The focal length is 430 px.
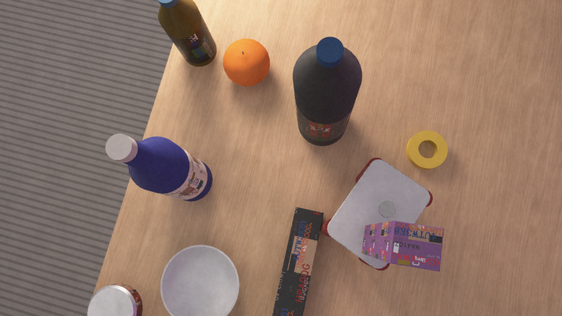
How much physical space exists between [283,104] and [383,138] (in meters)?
0.188

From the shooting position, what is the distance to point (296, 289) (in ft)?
2.282

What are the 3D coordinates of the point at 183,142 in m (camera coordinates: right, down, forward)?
(-0.177, -0.028, 0.789)

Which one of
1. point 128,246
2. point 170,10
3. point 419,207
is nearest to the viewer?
point 419,207

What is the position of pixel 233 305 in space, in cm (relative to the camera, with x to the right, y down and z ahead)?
(-7.8, 23.9, 70.6)

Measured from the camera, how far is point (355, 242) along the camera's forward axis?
581 millimetres

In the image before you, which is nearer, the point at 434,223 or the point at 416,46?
the point at 434,223

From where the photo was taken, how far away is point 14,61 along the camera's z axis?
1.825m

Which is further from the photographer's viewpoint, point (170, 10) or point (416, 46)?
point (416, 46)

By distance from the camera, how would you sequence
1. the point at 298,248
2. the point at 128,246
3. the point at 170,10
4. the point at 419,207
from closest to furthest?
the point at 419,207, the point at 170,10, the point at 298,248, the point at 128,246

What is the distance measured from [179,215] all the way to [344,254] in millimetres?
295

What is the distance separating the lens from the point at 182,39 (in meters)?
0.698

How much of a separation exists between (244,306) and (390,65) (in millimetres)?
497

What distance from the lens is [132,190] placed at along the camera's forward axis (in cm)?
78.0

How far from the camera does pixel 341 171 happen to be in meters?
0.761

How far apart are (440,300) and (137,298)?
503mm

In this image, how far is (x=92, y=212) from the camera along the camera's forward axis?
1689 millimetres

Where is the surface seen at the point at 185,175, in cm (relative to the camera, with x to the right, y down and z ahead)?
(-13.5, 2.4, 61.5)

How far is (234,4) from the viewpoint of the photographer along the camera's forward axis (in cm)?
83.1

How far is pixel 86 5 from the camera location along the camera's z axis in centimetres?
184.7

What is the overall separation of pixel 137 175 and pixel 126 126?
127.1cm

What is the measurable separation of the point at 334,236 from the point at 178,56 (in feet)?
1.518
